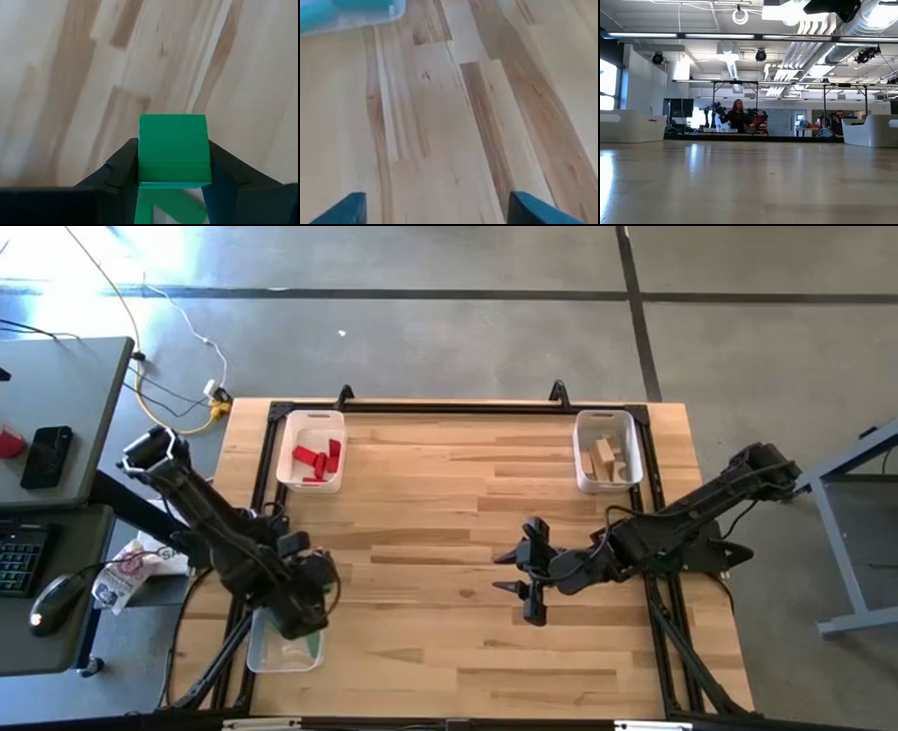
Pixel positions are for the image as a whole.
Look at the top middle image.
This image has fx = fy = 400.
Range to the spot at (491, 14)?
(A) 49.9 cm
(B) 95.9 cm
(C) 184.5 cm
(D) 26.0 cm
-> (A) 49.9 cm
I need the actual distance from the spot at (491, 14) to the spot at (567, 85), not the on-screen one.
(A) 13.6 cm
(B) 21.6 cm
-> (A) 13.6 cm
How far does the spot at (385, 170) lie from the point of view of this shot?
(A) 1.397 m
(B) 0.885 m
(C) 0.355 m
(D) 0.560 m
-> (C) 0.355 m
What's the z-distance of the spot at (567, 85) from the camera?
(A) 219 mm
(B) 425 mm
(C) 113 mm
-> (B) 425 mm
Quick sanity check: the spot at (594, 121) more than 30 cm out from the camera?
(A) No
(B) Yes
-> (B) Yes
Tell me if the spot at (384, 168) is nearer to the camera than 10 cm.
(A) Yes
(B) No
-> (B) No
